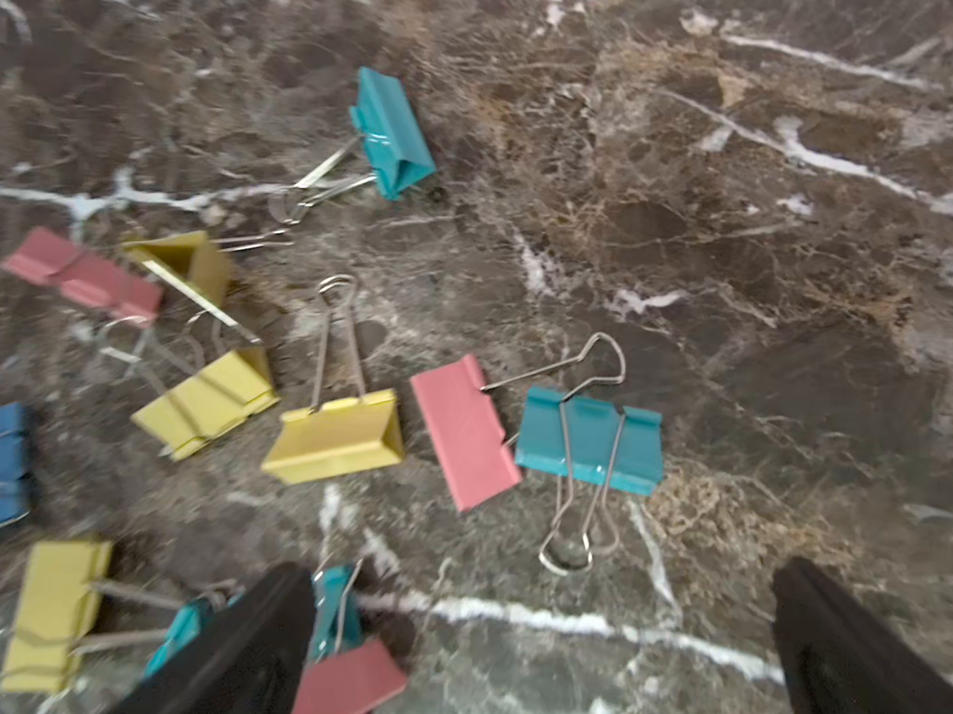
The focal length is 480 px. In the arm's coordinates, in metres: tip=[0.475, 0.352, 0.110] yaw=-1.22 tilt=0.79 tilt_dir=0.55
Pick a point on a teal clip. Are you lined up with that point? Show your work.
Teal clip: pixel (337, 614)
Where the gripper would land if lowered straight down: (582, 539)
Offset right in the image ≈ -0.090 m
Offset up in the image ≈ -0.026 m
Image right, in the arm's axes = (cos(yaw), sin(yaw)) = (cos(-1.22), sin(-1.22)) = (0.344, -0.939)
Image up, in the arm's axes = (-sin(yaw), cos(yaw)) = (0.939, 0.344)
Move = offset right × image right + offset up × image up = -0.090 × (0.344, -0.939) + (-0.026) × (0.939, 0.344) = (-0.055, 0.076) m
New position = tip + move = (0.475, 0.352) + (-0.055, 0.076) = (0.420, 0.428) m
Distance to move = √((-0.055)² + 0.076²) = 0.094 m
Lined up (within 0.02 m)? 0.094 ≥ 0.02, so no
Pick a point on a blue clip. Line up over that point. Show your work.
Blue clip: pixel (385, 123)
Where the gripper would land if lowered straight down: (582, 539)
Offset right in the image ≈ -0.081 m
Offset up in the image ≈ 0.158 m
Image right, in the arm's axes = (cos(yaw), sin(yaw)) = (cos(-1.22), sin(-1.22)) = (0.344, -0.939)
Image up, in the arm's axes = (-sin(yaw), cos(yaw)) = (0.939, 0.344)
Move = offset right × image right + offset up × image up = -0.081 × (0.344, -0.939) + 0.158 × (0.939, 0.344) = (0.120, 0.130) m
New position = tip + move = (0.475, 0.352) + (0.120, 0.130) = (0.595, 0.482) m
Distance to move = √(0.120² + 0.130²) = 0.177 m
Already lined up (within 0.02 m)? 0.177 ≥ 0.02, so no
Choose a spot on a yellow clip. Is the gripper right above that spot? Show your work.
Yellow clip: pixel (56, 608)
Where the gripper would land if lowered straight down: (582, 539)
Offset right in the image ≈ -0.210 m
Offset up in the image ≈ -0.029 m
Image right, in the arm's axes = (cos(yaw), sin(yaw)) = (cos(-1.22), sin(-1.22)) = (0.344, -0.939)
Image up, in the arm's axes = (-sin(yaw), cos(yaw)) = (0.939, 0.344)
Move = offset right × image right + offset up × image up = -0.210 × (0.344, -0.939) + (-0.029) × (0.939, 0.344) = (-0.099, 0.187) m
New position = tip + move = (0.475, 0.352) + (-0.099, 0.187) = (0.376, 0.539) m
Distance to move = √((-0.099)² + 0.187²) = 0.212 m
Lined up (within 0.02 m)? 0.212 ≥ 0.02, so no
